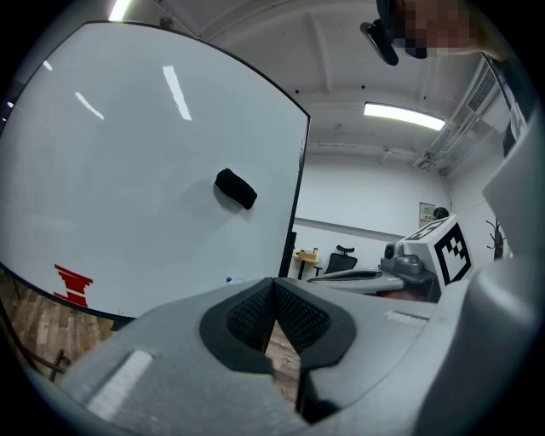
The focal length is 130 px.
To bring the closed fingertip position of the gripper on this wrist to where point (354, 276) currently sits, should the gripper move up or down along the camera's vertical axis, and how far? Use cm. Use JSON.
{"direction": "down", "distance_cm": 2.3}

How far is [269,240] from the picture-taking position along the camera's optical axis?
43.6 cm

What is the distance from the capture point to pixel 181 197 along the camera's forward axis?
0.266m

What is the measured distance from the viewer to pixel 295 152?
495 millimetres

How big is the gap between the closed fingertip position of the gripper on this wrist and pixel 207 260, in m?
0.276

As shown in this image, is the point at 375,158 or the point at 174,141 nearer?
the point at 174,141

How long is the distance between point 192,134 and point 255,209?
272 mm

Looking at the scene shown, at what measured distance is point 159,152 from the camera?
0.726ft

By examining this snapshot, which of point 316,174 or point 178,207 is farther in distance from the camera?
point 316,174

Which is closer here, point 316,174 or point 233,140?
point 233,140

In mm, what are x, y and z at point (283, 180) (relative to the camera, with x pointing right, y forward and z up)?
(41, 459, 134)

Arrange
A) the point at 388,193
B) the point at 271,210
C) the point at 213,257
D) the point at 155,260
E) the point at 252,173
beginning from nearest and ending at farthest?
the point at 155,260 < the point at 213,257 < the point at 252,173 < the point at 271,210 < the point at 388,193

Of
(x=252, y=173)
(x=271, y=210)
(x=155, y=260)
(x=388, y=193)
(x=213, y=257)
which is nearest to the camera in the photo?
(x=155, y=260)

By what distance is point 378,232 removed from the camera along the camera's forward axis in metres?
2.187

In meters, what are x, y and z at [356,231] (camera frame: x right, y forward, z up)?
(1.757, 2.384, -0.303)

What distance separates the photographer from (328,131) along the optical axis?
244.1cm

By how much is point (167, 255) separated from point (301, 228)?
2.807 metres

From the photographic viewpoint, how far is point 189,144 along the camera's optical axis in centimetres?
26.1

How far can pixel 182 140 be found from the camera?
0.819ft

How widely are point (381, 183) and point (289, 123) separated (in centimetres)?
298.6

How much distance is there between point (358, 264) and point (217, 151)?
2954 mm

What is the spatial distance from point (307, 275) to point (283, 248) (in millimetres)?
2355

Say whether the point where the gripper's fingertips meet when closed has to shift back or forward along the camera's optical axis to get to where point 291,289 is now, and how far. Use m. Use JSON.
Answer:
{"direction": "back", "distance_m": 0.026}

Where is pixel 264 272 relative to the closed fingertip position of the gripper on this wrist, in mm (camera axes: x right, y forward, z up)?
(-34, 321, -142)

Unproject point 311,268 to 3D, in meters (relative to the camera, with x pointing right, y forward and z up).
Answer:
(0.799, 2.444, -1.059)

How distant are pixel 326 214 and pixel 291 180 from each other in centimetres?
248.5

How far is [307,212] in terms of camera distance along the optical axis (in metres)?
2.886
